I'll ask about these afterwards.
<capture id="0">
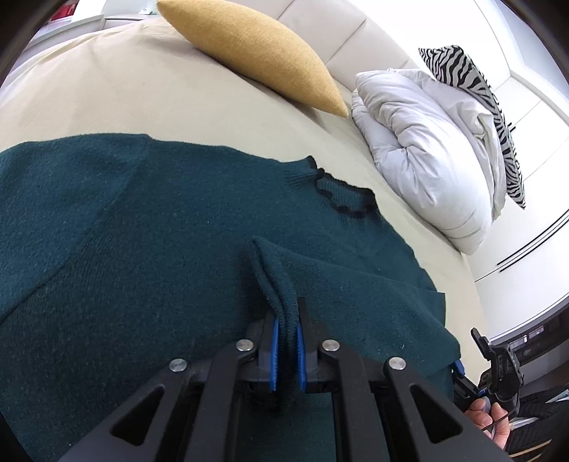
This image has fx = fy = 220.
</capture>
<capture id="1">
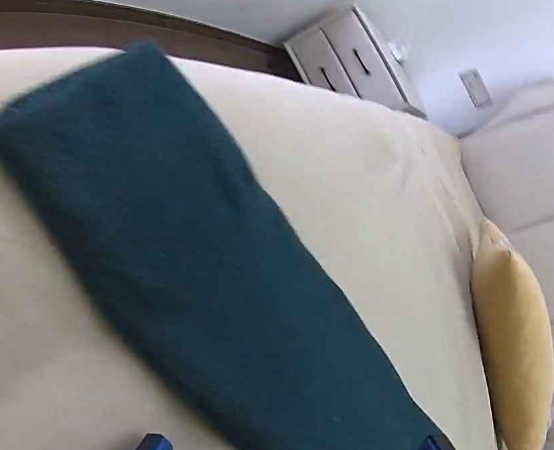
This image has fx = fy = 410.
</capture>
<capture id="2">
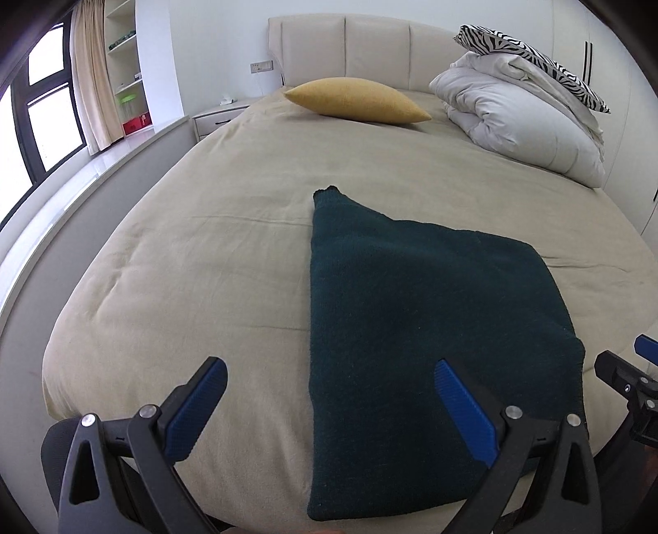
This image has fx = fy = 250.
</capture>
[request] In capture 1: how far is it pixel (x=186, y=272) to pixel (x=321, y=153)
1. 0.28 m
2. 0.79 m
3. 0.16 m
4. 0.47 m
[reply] 3. 0.16 m
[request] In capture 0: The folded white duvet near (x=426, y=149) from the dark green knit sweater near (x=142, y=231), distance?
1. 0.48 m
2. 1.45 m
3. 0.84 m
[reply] 1. 0.48 m
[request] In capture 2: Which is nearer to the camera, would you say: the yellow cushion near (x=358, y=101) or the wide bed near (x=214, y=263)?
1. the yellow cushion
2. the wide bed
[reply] 2. the wide bed
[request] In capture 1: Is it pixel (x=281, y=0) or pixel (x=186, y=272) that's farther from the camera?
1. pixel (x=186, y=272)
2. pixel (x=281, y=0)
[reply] 2. pixel (x=281, y=0)
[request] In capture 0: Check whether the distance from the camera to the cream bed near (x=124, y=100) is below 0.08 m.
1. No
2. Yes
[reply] 1. No
